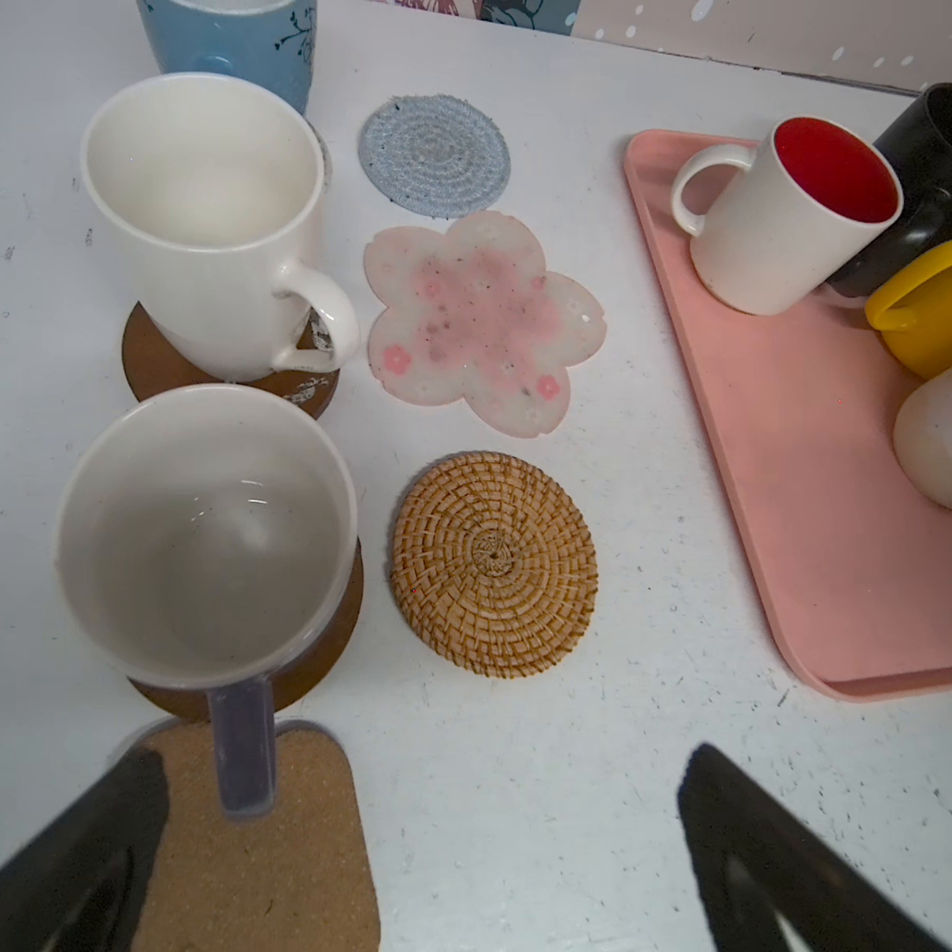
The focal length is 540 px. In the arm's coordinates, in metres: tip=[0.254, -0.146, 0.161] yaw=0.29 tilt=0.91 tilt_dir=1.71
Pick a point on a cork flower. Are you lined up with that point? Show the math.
Cork flower: pixel (255, 865)
Spot straight below the gripper: (348, 745)
Error right in the picture ≈ -0.034 m
Error up in the picture ≈ -0.038 m
Picture right, in the arm's axes = (cos(yaw), sin(yaw)) = (cos(0.29), sin(0.29)) = (0.958, 0.286)
Picture up, in the arm's axes = (-sin(yaw), cos(yaw)) = (-0.286, 0.958)
Move = error right · picture right + error up · picture up = -0.034 · (0.958, 0.286) + (-0.038) · (-0.286, 0.958) = (-0.022, -0.046) m
Target = tip + move = (0.254, -0.146) + (-0.022, -0.046) = (0.232, -0.192) m
Distance to move = √((-0.022)² + (-0.046)²) = 0.051 m
Lined up (within 0.02 m)? 0.051 ≥ 0.02, so no
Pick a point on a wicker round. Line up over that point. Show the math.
Wicker round: pixel (493, 560)
Spot straight below the gripper: (348, 745)
Error right in the picture ≈ 0.067 m
Error up in the picture ≈ 0.077 m
Picture right, in the arm's axes = (cos(yaw), sin(yaw)) = (cos(0.29), sin(0.29)) = (0.958, 0.286)
Picture up, in the arm's axes = (-sin(yaw), cos(yaw)) = (-0.286, 0.958)
Move = error right · picture right + error up · picture up = 0.067 · (0.958, 0.286) + 0.077 · (-0.286, 0.958) = (0.042, 0.093) m
Target = tip + move = (0.254, -0.146) + (0.042, 0.093) = (0.296, -0.053) m
Distance to move = √(0.042² + 0.093²) = 0.102 m
Already lined up (within 0.02 m)? 0.102 ≥ 0.02, so no
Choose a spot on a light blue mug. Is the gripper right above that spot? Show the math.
Light blue mug: pixel (229, 40)
Spot straight below the gripper: (348, 745)
Error right in the picture ≈ -0.072 m
Error up in the picture ≈ 0.263 m
Picture right, in the arm's axes = (cos(yaw), sin(yaw)) = (cos(0.29), sin(0.29)) = (0.958, 0.286)
Picture up, in the arm's axes = (-sin(yaw), cos(yaw)) = (-0.286, 0.958)
Move = error right · picture right + error up · picture up = -0.072 · (0.958, 0.286) + 0.263 · (-0.286, 0.958) = (-0.144, 0.231) m
Target = tip + move = (0.254, -0.146) + (-0.144, 0.231) = (0.110, 0.085) m
Distance to move = √((-0.144)² + 0.231²) = 0.272 m
Lined up (within 0.02 m)? 0.272 ≥ 0.02, so no
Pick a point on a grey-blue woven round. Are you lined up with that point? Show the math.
Grey-blue woven round: pixel (435, 157)
Spot straight below the gripper: (348, 745)
Error right in the picture ≈ 0.042 m
Error up in the picture ≈ 0.338 m
Picture right, in the arm's axes = (cos(yaw), sin(yaw)) = (cos(0.29), sin(0.29)) = (0.958, 0.286)
Picture up, in the arm's axes = (-sin(yaw), cos(yaw)) = (-0.286, 0.958)
Move = error right · picture right + error up · picture up = 0.042 · (0.958, 0.286) + 0.338 · (-0.286, 0.958) = (-0.056, 0.336) m
Target = tip + move = (0.254, -0.146) + (-0.056, 0.336) = (0.198, 0.190) m
Distance to move = √((-0.056)² + 0.336²) = 0.341 m
Lined up (within 0.02 m)? 0.341 ≥ 0.02, so no
